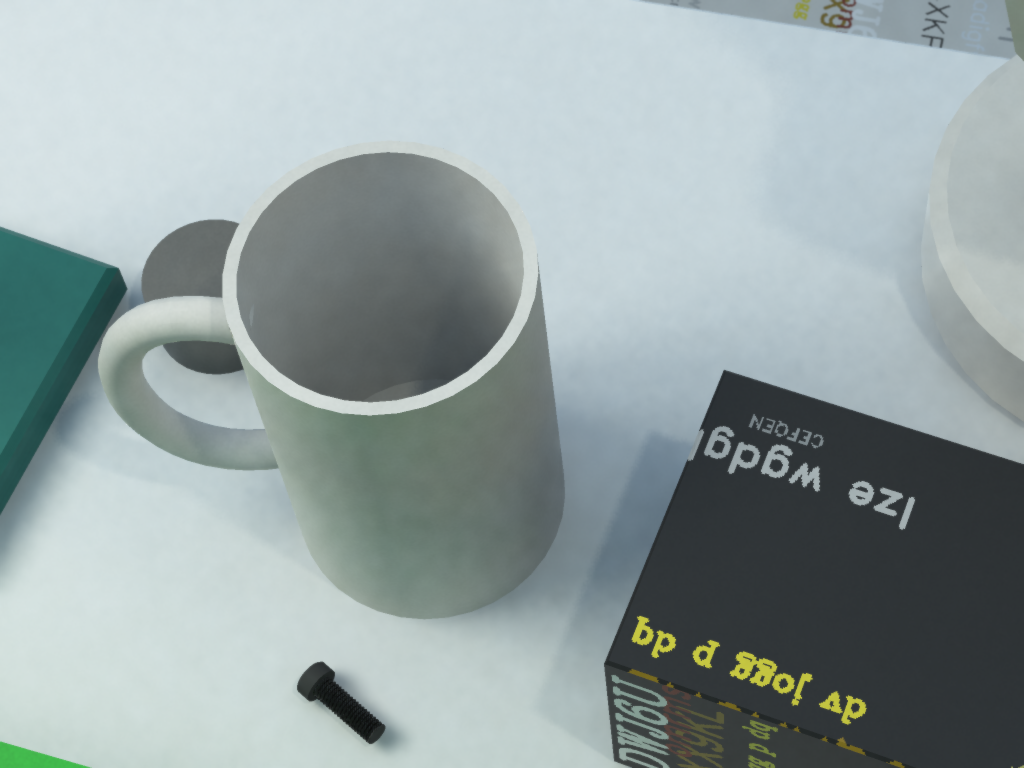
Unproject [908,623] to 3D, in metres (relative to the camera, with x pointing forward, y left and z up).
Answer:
(0.524, -0.084, -0.051)

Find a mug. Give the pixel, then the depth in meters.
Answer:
(379, 323), 0.600 meters

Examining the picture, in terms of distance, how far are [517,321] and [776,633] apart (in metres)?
0.087

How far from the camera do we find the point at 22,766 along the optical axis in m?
0.512

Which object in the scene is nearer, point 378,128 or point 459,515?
point 459,515

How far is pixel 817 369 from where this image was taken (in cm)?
62.7

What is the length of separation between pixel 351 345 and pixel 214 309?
70 millimetres

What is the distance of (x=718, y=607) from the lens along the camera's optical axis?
1.736 feet

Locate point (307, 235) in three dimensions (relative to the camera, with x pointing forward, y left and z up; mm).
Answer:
(553, 46, 33)

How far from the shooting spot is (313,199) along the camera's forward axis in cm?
54.4

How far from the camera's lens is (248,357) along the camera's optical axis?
514 mm

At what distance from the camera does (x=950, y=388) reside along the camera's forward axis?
2.039 ft

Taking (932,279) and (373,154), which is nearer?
(373,154)

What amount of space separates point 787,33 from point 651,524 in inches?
5.99

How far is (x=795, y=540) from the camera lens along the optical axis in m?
0.535

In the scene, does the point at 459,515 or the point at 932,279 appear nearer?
the point at 459,515

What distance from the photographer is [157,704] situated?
59.7 centimetres

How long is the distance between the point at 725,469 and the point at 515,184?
5.64 inches
